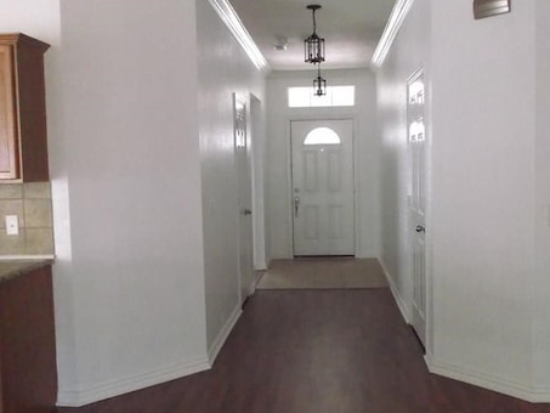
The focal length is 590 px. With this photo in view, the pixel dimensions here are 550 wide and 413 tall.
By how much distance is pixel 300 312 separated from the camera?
5.43m

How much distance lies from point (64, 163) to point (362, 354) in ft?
7.89

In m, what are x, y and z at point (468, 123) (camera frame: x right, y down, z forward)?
(1.16, -0.50, 3.55)

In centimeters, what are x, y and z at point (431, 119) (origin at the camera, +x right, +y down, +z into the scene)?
(99, -55, 375)

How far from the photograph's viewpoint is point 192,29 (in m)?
3.85

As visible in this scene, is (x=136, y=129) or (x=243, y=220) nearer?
(x=136, y=129)

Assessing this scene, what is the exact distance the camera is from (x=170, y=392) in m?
3.60

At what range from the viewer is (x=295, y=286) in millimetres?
6515

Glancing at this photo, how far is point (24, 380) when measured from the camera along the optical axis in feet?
10.1

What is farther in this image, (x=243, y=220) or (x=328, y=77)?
(x=328, y=77)

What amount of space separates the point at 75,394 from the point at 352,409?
1.60 m

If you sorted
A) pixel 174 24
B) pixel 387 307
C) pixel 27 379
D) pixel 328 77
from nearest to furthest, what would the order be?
pixel 27 379, pixel 174 24, pixel 387 307, pixel 328 77

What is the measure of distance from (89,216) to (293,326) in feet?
7.17

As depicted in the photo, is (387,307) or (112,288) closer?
(112,288)

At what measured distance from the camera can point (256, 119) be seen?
719 cm

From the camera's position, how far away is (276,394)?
356 centimetres

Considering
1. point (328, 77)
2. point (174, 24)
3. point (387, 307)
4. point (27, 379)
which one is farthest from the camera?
point (328, 77)

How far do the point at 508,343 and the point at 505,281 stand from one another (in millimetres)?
365

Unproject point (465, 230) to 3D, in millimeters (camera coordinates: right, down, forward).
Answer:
(1169, 145, 3611)

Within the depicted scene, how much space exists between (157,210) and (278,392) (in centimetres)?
135

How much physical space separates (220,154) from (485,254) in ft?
7.06

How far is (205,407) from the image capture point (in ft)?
11.1

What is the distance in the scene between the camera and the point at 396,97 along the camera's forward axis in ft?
18.2
